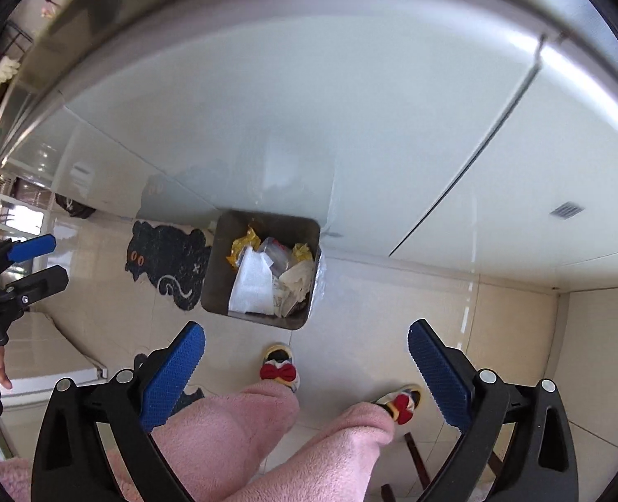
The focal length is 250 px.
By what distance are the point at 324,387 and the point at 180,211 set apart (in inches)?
27.17

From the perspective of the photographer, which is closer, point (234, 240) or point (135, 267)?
point (234, 240)

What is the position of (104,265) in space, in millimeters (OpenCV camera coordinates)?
(-1052, 73, 988)

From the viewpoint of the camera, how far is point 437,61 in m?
0.09

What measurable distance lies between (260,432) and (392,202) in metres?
0.58

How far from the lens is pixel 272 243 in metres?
0.52

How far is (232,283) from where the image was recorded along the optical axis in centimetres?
50.9

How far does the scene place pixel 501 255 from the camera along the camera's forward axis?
1.318 feet

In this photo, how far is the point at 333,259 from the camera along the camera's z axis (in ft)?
2.62

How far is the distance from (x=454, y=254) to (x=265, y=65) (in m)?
0.53

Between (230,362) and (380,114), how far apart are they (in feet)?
2.88

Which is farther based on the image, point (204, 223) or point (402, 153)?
point (204, 223)

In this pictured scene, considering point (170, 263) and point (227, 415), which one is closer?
point (227, 415)

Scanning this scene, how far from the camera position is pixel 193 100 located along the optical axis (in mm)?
152

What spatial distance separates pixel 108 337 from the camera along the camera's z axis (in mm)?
921

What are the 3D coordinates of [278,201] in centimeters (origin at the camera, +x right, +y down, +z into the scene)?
(-4.7, -7.6, 38.4)

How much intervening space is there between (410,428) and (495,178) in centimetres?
84.6

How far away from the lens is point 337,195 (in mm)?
316

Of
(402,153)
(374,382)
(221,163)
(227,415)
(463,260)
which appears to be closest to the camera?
(402,153)

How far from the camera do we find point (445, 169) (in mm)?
190

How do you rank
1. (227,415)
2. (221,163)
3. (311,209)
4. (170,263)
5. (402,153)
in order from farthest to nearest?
1. (170,263)
2. (227,415)
3. (311,209)
4. (221,163)
5. (402,153)

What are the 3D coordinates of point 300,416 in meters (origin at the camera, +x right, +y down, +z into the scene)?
(-0.026, 0.563, 0.729)

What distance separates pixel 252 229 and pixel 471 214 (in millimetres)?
416
